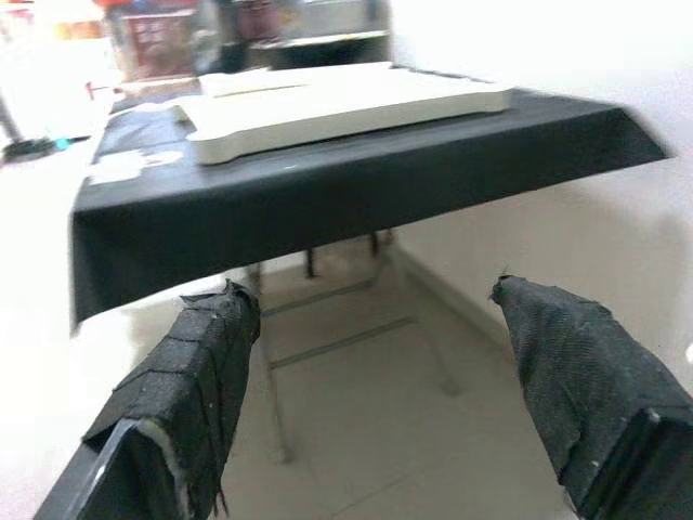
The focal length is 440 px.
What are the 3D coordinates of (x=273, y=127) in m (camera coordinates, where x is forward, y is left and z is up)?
(0.636, 0.110, 0.190)

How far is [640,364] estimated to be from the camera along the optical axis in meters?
0.066

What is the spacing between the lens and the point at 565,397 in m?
0.076

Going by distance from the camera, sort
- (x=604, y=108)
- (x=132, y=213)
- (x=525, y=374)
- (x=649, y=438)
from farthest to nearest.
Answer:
1. (x=604, y=108)
2. (x=132, y=213)
3. (x=525, y=374)
4. (x=649, y=438)

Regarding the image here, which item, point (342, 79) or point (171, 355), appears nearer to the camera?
point (171, 355)

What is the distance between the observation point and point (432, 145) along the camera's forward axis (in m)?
0.600

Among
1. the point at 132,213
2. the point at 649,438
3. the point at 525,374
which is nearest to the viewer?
the point at 649,438

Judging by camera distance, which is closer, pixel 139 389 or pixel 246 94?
pixel 139 389

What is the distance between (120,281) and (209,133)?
239 mm

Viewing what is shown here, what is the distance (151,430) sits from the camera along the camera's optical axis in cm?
6.1

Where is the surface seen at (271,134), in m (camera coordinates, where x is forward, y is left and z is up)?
(0.639, 0.114, 0.180)

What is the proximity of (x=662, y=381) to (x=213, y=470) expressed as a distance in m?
0.071

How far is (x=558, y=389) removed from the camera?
0.078 m

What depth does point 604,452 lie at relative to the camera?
6.6 cm

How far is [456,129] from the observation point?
0.666m

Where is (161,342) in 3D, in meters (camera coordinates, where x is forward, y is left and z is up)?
(0.078, 0.033, -0.015)

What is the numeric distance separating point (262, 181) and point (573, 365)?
1.619 ft

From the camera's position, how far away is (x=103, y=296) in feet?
1.604

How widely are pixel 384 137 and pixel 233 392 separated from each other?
0.618 m

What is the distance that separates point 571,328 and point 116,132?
92.0 cm

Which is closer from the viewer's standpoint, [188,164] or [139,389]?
[139,389]

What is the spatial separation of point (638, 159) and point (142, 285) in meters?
0.744

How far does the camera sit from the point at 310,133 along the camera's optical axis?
66.2 cm
